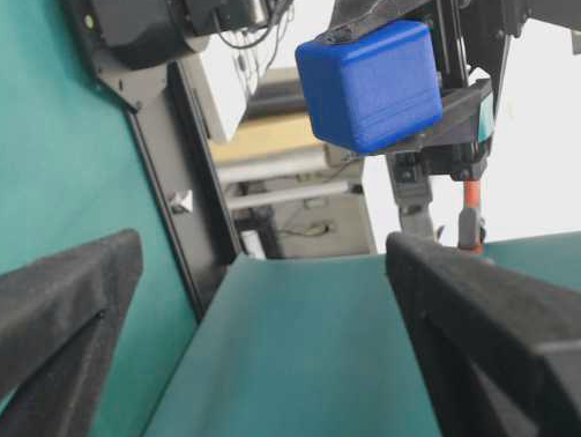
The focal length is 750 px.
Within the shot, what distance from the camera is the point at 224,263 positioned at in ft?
3.027

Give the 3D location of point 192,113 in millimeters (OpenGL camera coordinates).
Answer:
(-110, 117, -837)

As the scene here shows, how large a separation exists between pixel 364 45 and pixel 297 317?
1.820 feet

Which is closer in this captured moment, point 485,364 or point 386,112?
point 485,364

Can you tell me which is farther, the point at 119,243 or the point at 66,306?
the point at 119,243

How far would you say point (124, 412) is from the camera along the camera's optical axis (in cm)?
67.1

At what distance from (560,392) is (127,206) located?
0.656m

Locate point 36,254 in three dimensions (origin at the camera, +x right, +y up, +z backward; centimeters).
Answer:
(-19.3, -2.8, -56.7)

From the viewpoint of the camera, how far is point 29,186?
1.864 feet

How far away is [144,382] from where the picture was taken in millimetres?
712

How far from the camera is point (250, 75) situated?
114.5cm

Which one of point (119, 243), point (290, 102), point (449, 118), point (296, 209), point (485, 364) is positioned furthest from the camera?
point (296, 209)

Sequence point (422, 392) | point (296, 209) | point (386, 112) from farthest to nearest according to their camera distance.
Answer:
point (296, 209)
point (422, 392)
point (386, 112)

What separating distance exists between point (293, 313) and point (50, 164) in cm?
32.1

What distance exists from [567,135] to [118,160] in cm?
156.1

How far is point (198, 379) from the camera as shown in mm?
737

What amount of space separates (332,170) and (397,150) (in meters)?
1.570

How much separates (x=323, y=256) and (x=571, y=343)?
1.948 metres

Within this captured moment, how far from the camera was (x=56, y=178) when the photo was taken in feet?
1.980

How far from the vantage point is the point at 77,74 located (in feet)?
2.135

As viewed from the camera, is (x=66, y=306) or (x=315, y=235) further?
(x=315, y=235)

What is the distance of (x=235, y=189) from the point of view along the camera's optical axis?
74.57 inches

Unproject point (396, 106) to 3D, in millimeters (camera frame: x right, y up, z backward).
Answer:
(39, 41, -277)
